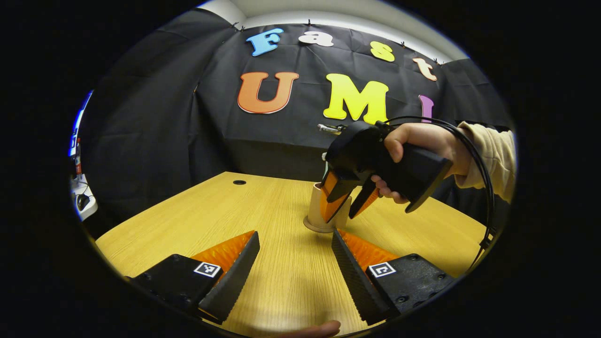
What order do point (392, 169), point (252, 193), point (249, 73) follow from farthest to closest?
point (249, 73) → point (252, 193) → point (392, 169)

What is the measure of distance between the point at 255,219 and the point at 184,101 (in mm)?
628

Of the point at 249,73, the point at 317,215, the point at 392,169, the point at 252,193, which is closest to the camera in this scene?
the point at 392,169

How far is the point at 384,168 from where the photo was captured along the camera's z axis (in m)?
0.197

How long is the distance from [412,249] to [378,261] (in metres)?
0.239

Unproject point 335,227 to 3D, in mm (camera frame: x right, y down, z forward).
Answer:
(81, 136, 296)

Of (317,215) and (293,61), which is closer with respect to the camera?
(317,215)

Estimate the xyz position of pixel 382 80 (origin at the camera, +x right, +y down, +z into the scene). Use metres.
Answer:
(0.466, -0.581, 0.583)

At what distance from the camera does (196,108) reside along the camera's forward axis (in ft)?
1.665

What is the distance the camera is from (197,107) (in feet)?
1.666

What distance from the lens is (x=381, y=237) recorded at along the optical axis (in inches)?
10.30

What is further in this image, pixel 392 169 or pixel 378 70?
pixel 378 70

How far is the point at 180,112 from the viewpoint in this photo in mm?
439

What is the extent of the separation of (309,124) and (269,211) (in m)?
0.457

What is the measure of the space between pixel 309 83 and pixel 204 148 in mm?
595

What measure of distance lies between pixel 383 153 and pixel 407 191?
75mm

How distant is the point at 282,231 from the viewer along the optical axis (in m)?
0.275

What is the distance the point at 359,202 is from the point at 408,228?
0.217 m

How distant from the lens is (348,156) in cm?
20.0

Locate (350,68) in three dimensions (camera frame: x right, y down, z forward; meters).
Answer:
(0.279, -0.626, 0.577)

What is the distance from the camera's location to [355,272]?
0.075 metres

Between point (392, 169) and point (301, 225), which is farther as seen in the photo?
point (301, 225)

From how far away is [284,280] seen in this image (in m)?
0.151
